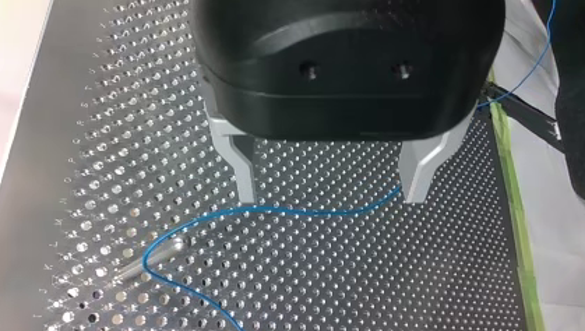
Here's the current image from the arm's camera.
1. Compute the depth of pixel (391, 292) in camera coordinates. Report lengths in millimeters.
Close to 574 mm.
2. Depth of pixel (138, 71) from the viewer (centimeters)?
Roughly 47.6 cm from the viewpoint.
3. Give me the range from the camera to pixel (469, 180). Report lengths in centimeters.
I'd estimate 76.5 cm.
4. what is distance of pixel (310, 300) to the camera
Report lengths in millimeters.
501 mm.
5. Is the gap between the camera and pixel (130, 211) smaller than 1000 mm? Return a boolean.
True
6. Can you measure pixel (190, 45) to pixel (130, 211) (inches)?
approx 8.7 in
